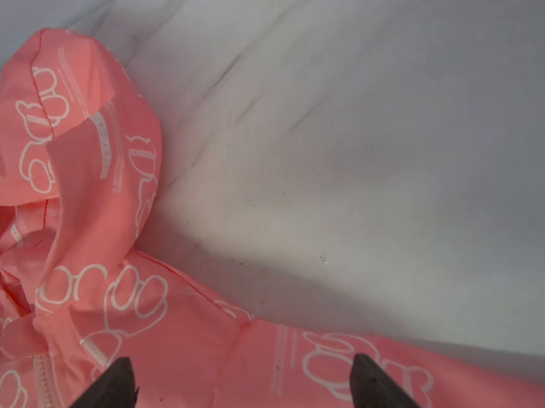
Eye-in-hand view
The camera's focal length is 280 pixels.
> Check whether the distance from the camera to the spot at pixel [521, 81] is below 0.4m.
yes
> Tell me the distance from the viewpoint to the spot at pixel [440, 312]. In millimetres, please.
roughly 155mm
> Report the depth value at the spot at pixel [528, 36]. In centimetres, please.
roughly 16.1cm
